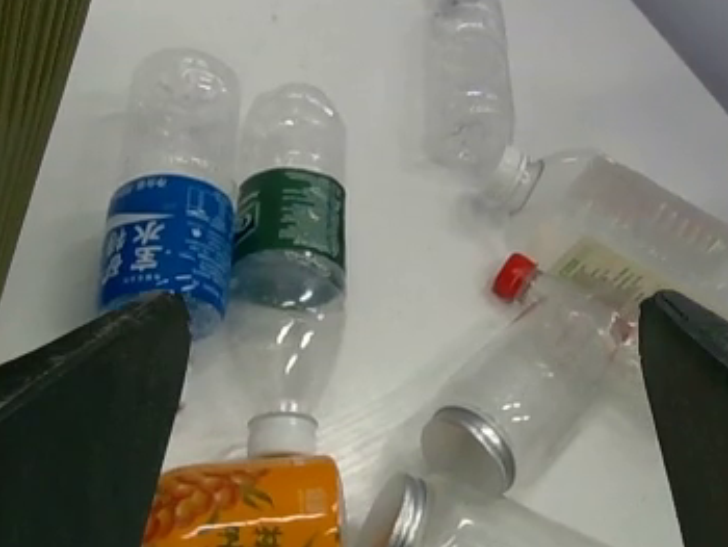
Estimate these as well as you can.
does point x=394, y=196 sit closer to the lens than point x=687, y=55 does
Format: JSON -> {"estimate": true}
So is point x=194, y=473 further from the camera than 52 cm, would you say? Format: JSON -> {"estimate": false}
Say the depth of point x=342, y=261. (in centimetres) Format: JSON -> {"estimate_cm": 44.2}
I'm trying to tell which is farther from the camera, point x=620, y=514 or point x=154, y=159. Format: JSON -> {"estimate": "point x=620, y=514"}
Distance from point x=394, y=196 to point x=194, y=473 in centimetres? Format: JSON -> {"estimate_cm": 26.2}
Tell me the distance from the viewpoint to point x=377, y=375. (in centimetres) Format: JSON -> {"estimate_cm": 48.0}
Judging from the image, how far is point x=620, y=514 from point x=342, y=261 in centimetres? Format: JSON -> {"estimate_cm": 23.3}
